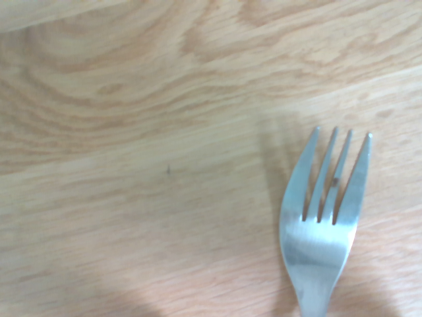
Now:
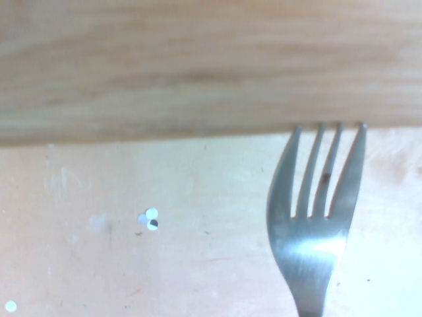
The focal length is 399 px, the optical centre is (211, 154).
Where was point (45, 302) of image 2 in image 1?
out of view
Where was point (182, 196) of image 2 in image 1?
out of view
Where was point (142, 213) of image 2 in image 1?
out of view
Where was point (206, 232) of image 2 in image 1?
out of view
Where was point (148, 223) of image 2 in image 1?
out of view
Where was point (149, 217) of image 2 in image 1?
out of view
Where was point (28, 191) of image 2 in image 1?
out of view
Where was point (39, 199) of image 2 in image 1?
out of view
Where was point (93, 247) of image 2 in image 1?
out of view
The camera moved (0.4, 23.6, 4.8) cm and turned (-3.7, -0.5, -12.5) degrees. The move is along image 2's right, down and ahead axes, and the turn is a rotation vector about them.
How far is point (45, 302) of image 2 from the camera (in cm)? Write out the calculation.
Same point in image 1: out of view, so can't triangulate
Depth by eye ≈ 29.2 cm
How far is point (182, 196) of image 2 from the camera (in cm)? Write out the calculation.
Same point in image 1: out of view, so can't triangulate
Depth by eye ≈ 29.4 cm
